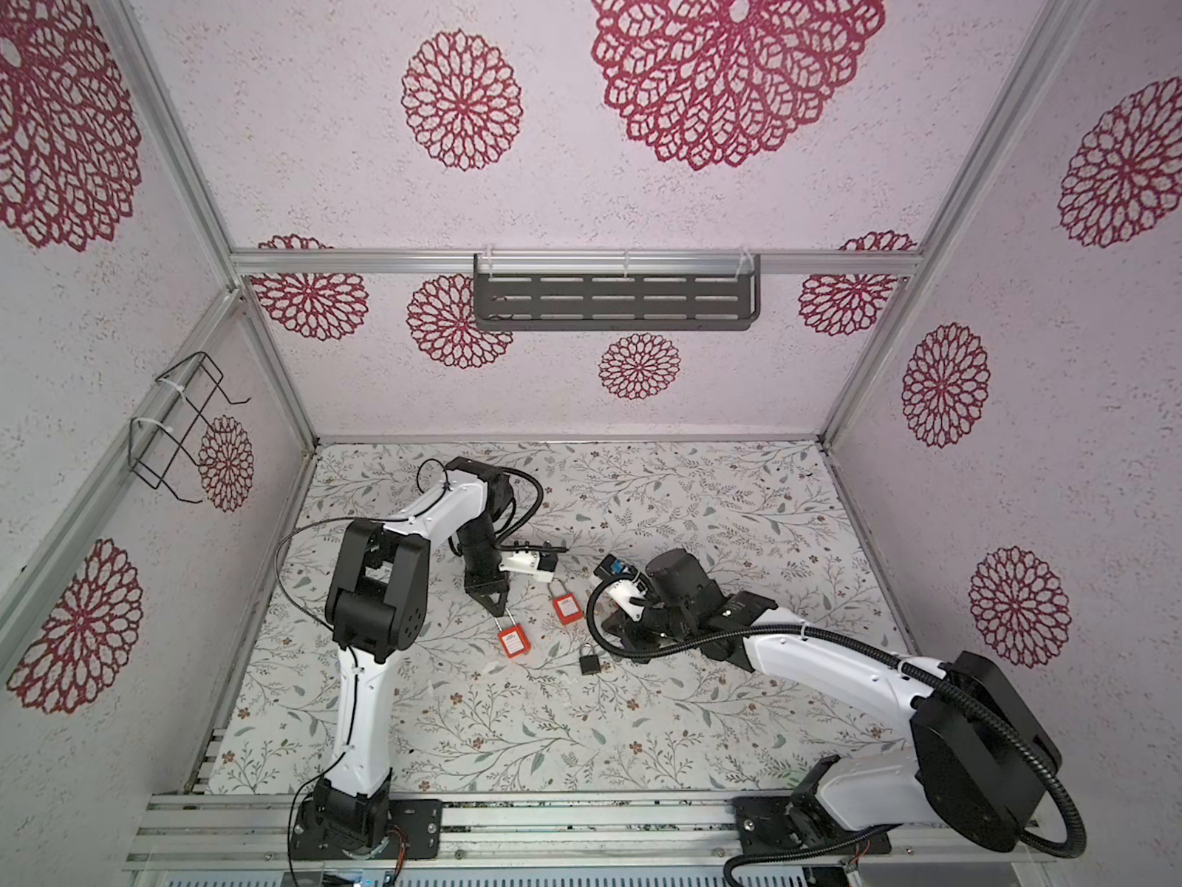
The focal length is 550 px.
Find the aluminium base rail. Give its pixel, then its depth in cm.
(687, 830), 77.0 cm
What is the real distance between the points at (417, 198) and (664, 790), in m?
0.978
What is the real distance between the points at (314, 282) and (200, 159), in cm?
22.6
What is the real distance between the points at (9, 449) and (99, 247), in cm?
28.3
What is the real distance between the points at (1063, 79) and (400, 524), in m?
1.019
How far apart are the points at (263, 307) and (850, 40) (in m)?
1.002
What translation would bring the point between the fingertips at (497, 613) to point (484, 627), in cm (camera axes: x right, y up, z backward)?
-2.6, -3.0, -3.2
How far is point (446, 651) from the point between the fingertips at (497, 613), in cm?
10.9
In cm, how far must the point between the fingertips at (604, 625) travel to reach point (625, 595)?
11.5
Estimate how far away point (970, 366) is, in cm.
88.0
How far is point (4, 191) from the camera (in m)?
0.565
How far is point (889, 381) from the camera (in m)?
1.081
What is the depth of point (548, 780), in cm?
80.0
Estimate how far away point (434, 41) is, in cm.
72.4
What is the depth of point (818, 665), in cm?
53.4
